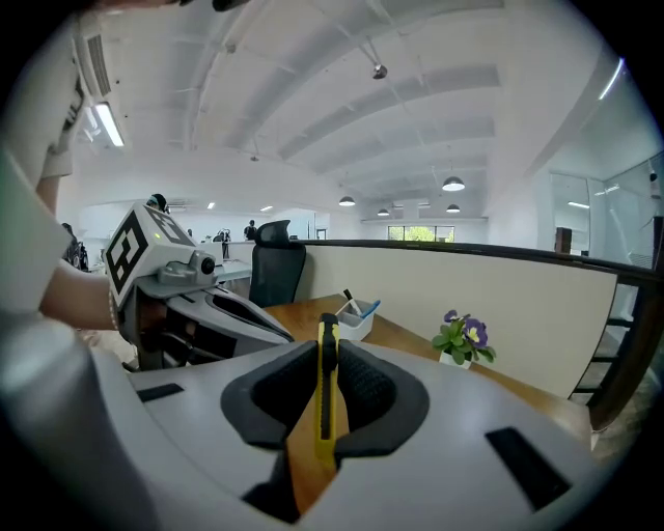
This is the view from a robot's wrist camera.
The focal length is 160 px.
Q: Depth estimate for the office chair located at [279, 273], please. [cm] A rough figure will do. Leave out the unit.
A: 95
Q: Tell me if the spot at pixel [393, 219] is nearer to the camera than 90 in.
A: no
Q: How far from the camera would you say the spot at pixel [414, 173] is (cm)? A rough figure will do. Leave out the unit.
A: 425
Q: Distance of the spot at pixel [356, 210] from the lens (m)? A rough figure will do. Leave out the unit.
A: 5.76
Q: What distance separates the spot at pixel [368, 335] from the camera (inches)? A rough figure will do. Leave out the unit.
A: 18
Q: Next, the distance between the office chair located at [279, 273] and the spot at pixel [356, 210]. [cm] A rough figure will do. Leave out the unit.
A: 541
